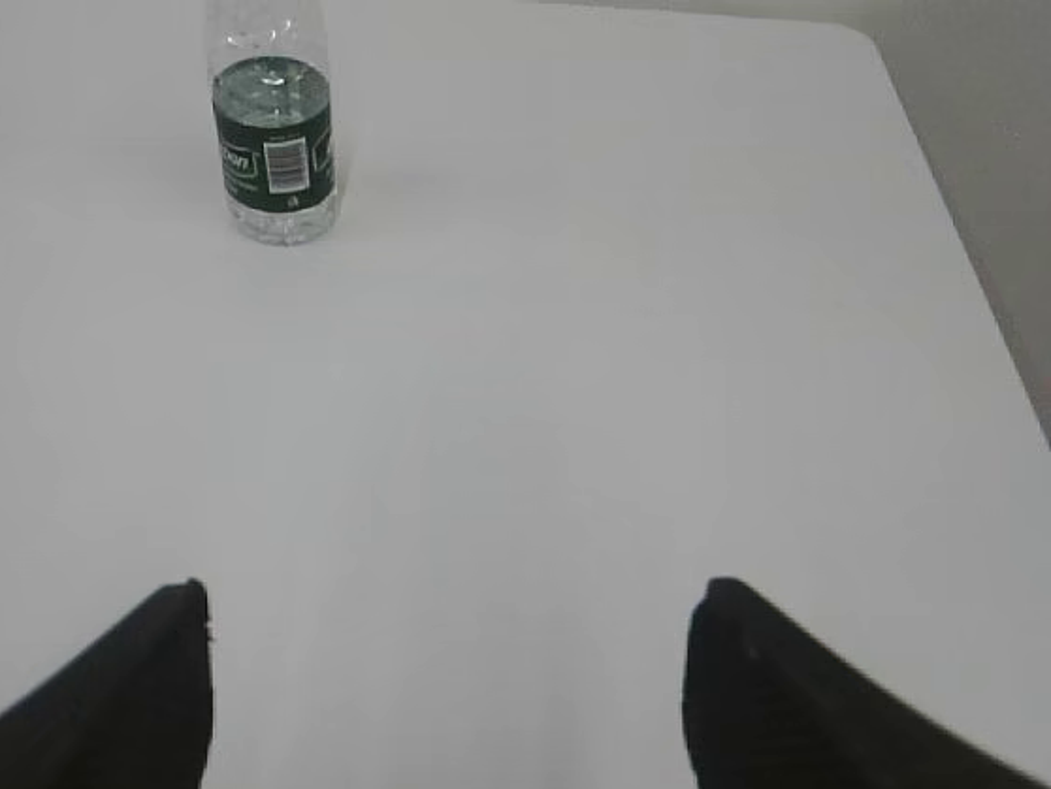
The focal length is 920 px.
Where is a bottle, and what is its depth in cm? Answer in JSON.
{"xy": [274, 128], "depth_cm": 41.6}
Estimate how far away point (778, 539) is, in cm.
37.8
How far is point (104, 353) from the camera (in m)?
0.42
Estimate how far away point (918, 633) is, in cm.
35.6
